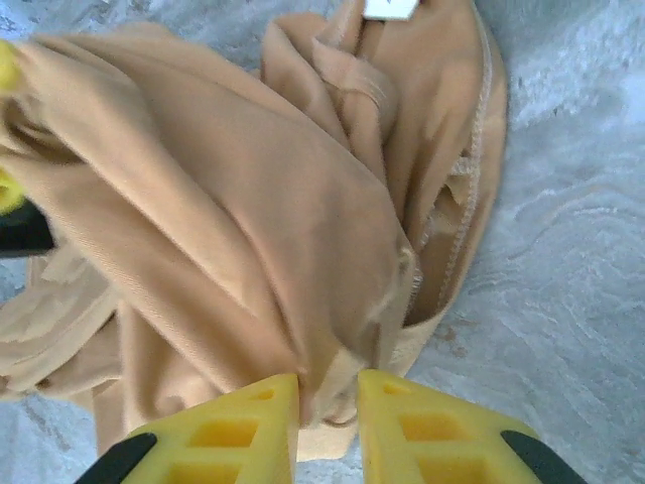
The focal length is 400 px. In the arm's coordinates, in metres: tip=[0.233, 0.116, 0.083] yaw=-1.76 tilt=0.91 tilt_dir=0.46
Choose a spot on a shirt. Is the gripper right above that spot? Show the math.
Shirt: at (252, 202)
Spot straight below the gripper: (344, 388)
Gap right in the image ≈ -0.015 m
Gap up in the image ≈ 0.048 m
Image right, in the arm's axes = (cos(yaw), sin(yaw)) = (cos(-1.76), sin(-1.76)) = (-0.188, -0.982)
Image up, in the arm's axes = (-sin(yaw), cos(yaw)) = (0.982, -0.188)
Move = gap right × image right + gap up × image up = -0.015 × (-0.188, -0.982) + 0.048 × (0.982, -0.188) = (0.050, 0.006) m
Target = tip + move = (0.233, 0.116) + (0.050, 0.006) = (0.283, 0.122) m
Distance to move = √(0.050² + 0.006²) = 0.050 m
Lined up (within 0.02 m)? 0.050 ≥ 0.02, so no
